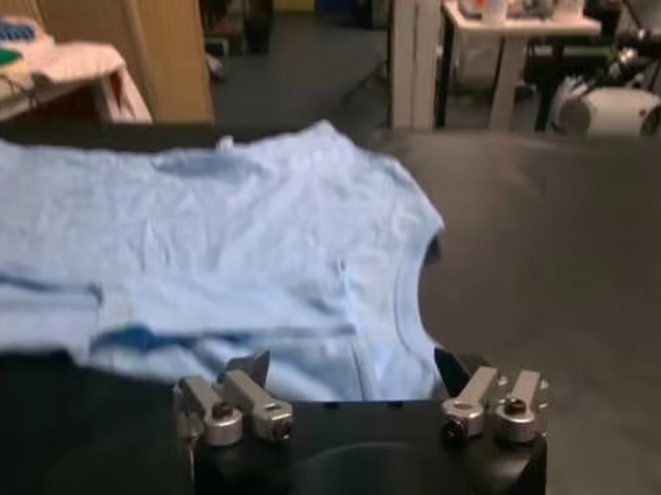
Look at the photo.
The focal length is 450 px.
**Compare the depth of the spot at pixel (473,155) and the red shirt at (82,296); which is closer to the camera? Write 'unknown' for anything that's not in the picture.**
unknown

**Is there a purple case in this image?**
nope

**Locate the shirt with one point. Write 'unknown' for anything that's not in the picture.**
(197,234)

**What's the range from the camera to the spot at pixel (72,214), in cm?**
43.2 centimeters

